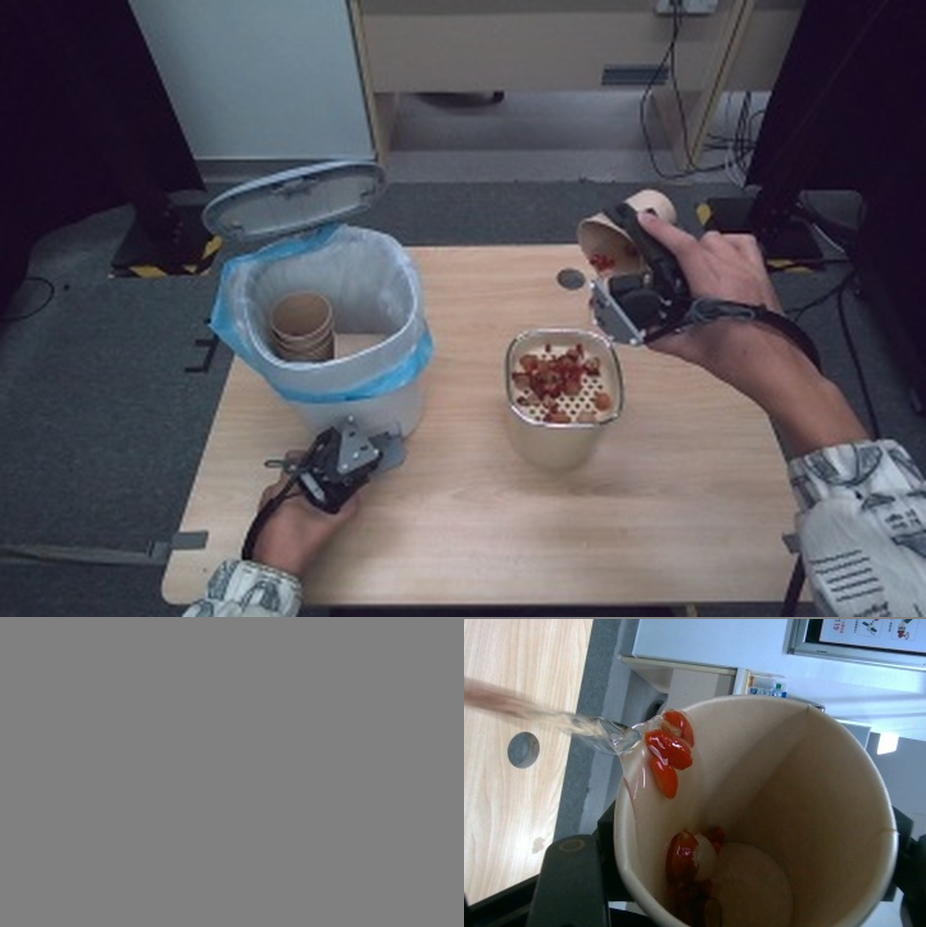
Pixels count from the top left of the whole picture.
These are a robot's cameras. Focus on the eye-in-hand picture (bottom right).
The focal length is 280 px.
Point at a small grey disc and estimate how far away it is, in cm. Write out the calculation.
Pixel: (524, 748)
Edge pixels: (523, 732), (523, 768)
Apparent size = 768 - 732 = 36 px
Actual size ~ 4.9 cm
Distance = focal length * actual size / apparent size = 280 * 4.9 / 36 = 38.1 cm
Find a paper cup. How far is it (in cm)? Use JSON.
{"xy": [805, 793], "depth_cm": 11.1}
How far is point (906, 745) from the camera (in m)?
2.117
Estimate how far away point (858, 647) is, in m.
1.303
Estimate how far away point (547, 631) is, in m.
0.370
